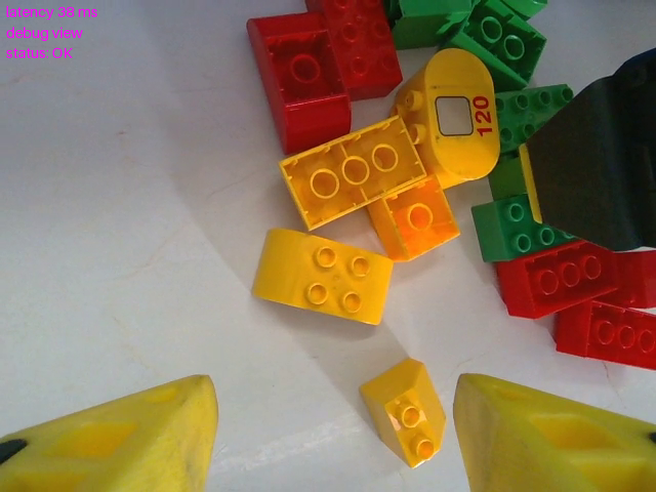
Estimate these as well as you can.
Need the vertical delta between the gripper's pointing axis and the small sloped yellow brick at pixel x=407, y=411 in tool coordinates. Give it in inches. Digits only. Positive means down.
+2.6
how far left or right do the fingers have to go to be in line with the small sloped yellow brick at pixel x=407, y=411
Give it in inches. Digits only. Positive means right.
+1.2
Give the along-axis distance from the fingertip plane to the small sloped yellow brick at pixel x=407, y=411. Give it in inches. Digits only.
2.2
